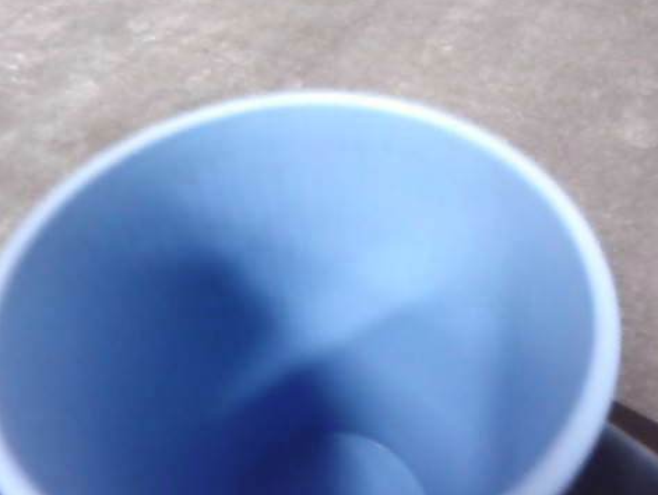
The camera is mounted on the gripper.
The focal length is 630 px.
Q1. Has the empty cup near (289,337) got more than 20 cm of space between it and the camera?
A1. No

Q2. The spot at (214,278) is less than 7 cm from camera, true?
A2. No

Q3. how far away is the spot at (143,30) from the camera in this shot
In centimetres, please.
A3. 34.4

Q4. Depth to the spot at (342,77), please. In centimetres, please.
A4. 30.2

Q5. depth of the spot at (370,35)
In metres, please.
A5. 0.325

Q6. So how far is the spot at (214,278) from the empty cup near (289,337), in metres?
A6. 0.026

